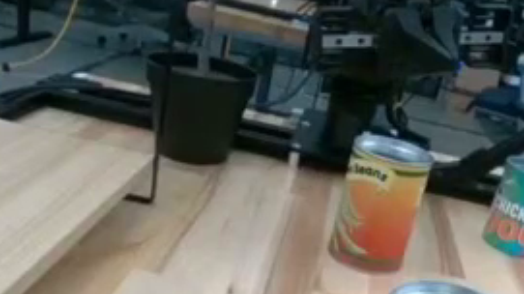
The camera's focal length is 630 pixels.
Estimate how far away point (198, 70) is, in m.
0.682
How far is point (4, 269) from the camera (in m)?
0.340
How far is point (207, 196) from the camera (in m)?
0.608
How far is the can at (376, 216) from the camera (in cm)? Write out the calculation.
True size ~ 10.9 cm
Opposite edges: (364, 267), (396, 139)
Size in pixels = sqrt((396 - 364)**2 + (267 - 139)**2) = 132 px
Distance from the camera = focal length * true size / size in pixels = 630 * 10.9 / 132 = 52.0 cm
